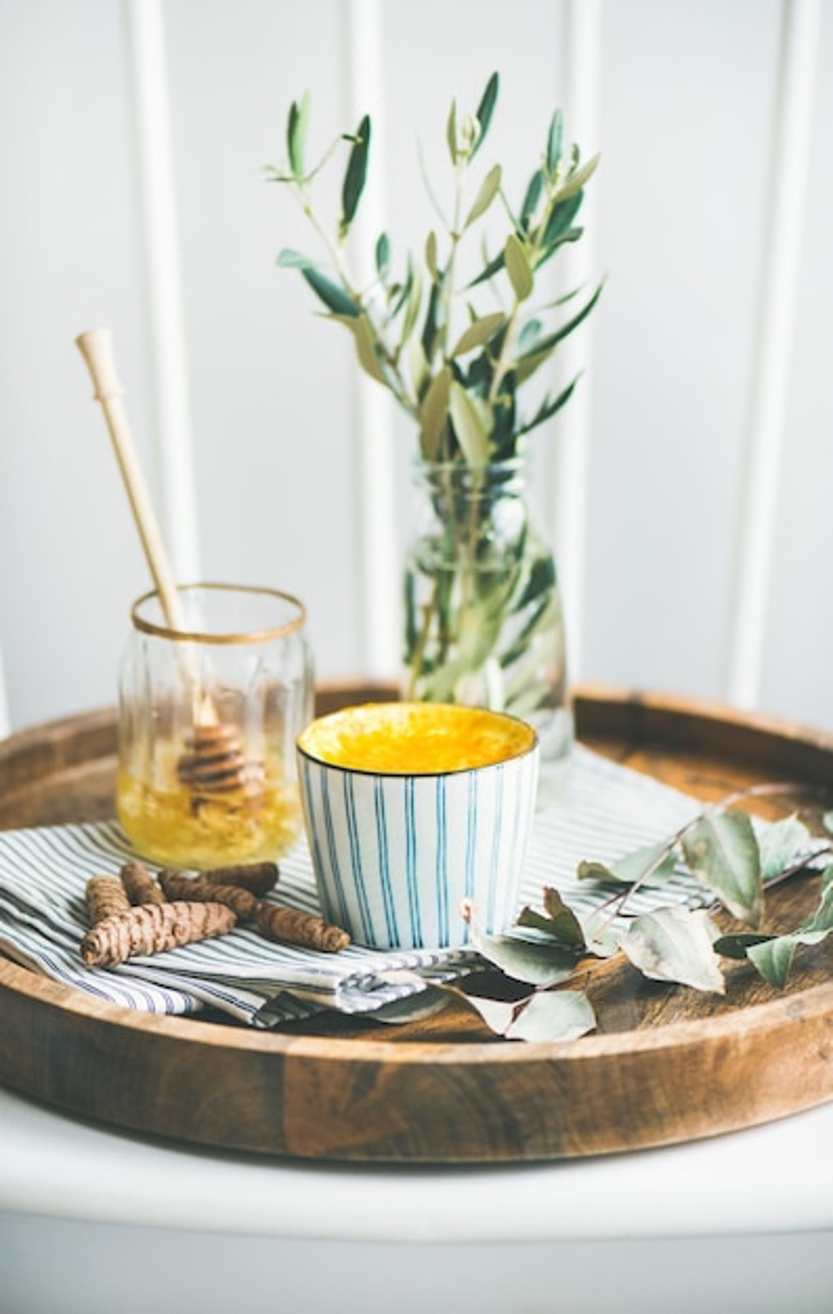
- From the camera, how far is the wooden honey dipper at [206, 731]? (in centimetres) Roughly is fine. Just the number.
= 81
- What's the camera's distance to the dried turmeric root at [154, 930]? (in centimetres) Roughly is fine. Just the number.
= 73
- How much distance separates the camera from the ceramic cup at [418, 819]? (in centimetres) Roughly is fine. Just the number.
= 73
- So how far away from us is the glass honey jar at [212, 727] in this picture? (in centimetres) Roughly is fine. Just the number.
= 81
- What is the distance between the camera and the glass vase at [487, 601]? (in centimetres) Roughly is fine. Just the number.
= 84
